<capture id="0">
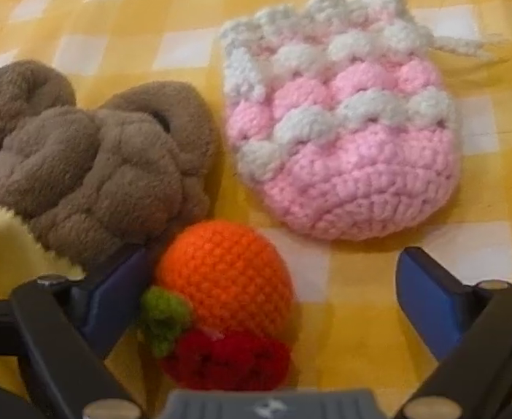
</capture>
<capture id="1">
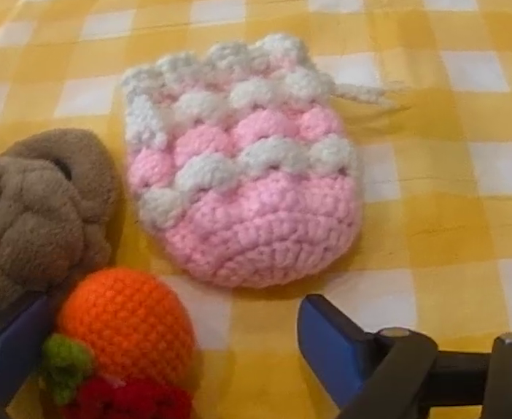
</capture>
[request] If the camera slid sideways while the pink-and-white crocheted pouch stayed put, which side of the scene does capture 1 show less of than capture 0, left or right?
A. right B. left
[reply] B
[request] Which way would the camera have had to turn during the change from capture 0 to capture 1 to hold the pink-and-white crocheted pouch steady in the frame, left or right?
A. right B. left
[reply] B
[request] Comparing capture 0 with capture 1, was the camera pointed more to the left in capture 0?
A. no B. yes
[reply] B
